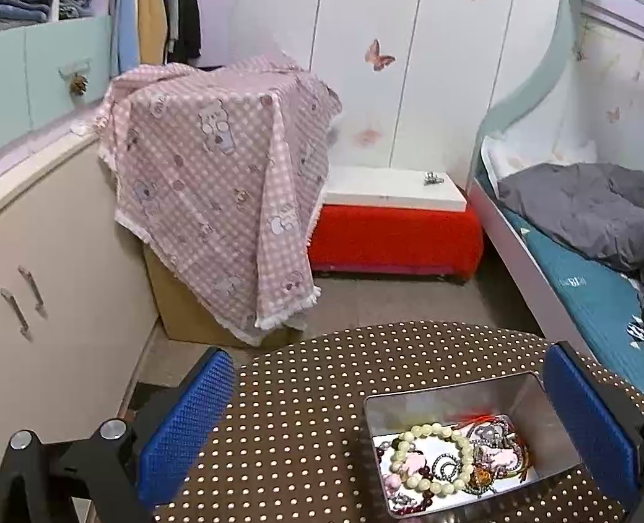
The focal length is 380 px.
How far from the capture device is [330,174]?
5.112 feet

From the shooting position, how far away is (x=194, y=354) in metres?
1.243

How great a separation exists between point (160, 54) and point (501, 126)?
1409mm

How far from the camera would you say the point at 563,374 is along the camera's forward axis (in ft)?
0.288

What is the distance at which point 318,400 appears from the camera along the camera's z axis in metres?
0.328

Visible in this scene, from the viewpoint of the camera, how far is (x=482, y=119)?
150.8 centimetres

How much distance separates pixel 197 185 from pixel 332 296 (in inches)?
30.44

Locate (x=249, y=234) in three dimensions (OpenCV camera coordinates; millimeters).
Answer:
(-188, -69, 983)

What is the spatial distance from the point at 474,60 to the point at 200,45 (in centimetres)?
112.5

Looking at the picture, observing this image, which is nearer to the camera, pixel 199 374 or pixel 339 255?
pixel 199 374

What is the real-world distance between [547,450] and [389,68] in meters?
1.516

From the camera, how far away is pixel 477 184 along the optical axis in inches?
61.28

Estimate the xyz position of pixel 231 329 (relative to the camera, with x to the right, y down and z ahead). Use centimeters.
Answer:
(-28.6, 21.1, 115.9)

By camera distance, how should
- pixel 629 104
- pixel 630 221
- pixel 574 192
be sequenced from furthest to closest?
1. pixel 629 104
2. pixel 574 192
3. pixel 630 221

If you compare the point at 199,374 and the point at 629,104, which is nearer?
the point at 199,374

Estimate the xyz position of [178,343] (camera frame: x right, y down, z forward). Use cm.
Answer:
(-51.5, 29.1, 127.3)

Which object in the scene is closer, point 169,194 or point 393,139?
point 169,194

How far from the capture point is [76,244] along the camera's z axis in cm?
76.8

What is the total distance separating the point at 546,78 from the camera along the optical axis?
4.396 feet

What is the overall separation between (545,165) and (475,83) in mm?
469

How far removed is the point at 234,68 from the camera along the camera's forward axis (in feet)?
3.899

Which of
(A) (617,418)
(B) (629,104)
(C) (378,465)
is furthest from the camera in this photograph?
(B) (629,104)

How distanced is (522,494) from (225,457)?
22.6cm
